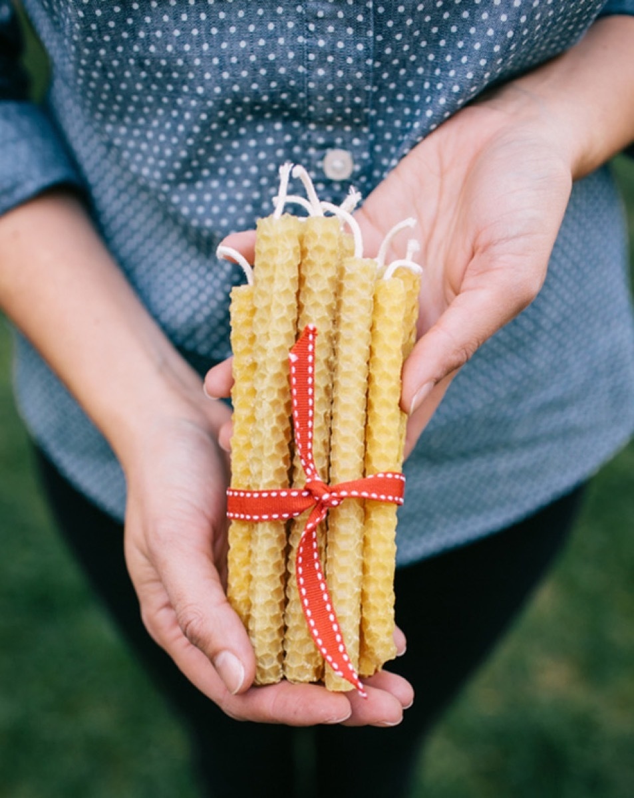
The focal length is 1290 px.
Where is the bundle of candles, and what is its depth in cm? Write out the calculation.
Pixel: (318, 439)
Opposite edges: (307, 176), (315, 679)
Span in pixels = √((315 − 307)² + (679 − 176)²) = 503 px
Actual span ≈ 16.1 cm
Depth = focal length × actual span / span in pixels = 1290 × 16.1 / 503 = 41.3 cm
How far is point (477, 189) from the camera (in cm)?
42.6
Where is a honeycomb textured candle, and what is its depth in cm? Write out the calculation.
Pixel: (271, 428)
Opposite edges: (264, 681), (280, 218)
Span in pixels = √((280 − 264)² + (681 − 218)²) = 463 px
Actual span ≈ 14.8 cm
Depth = focal length × actual span / span in pixels = 1290 × 14.8 / 463 = 41.2 cm
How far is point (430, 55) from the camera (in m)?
0.424
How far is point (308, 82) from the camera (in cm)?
41.9
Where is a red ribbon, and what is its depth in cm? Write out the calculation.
Pixel: (319, 510)
Opposite edges: (303, 331), (364, 695)
Span in pixels = √((364 − 303)² + (695 − 331)²) = 369 px
Actual span ≈ 11.6 cm
Depth = focal length × actual span / span in pixels = 1290 × 11.6 / 369 = 40.6 cm
